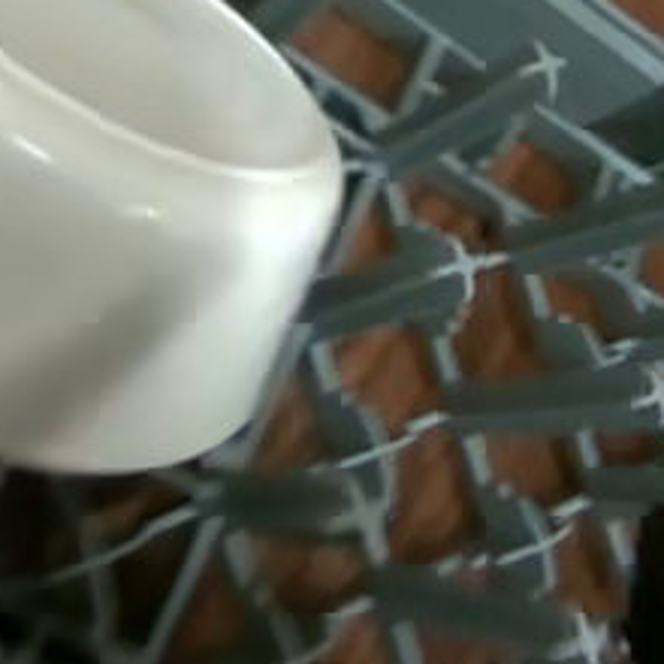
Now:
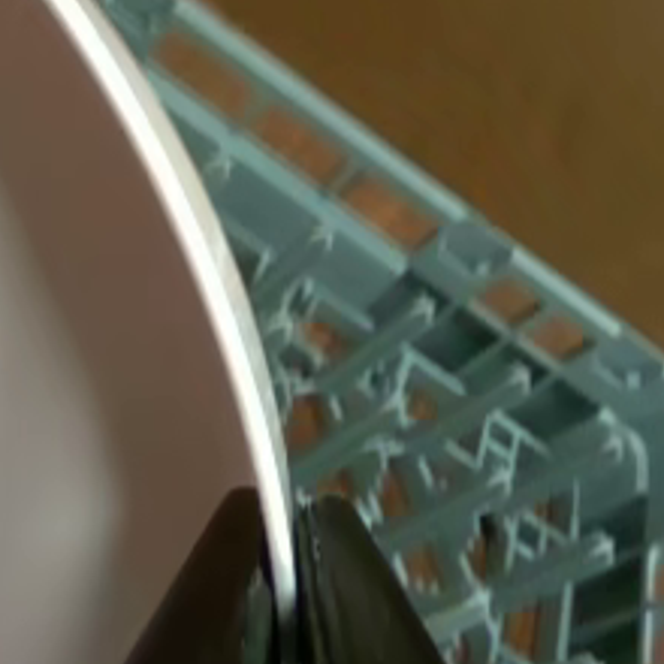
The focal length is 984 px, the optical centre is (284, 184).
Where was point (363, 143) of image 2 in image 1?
out of view
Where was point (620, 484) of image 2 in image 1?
out of view
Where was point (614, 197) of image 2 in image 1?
out of view
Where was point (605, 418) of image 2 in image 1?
out of view
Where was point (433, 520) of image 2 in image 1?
out of view
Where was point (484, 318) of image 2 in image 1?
out of view
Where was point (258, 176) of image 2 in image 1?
out of view
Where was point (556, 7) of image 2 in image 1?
out of view
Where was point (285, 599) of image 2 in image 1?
on the gripper
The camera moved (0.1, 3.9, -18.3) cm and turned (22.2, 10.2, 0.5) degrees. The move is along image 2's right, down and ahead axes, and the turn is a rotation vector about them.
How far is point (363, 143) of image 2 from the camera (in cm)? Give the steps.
Match in image 1: out of view, so can't triangulate
Depth ≈ 43.6 cm
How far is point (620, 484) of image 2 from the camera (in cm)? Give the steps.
Match in image 1: out of view, so can't triangulate
Depth ≈ 47.2 cm
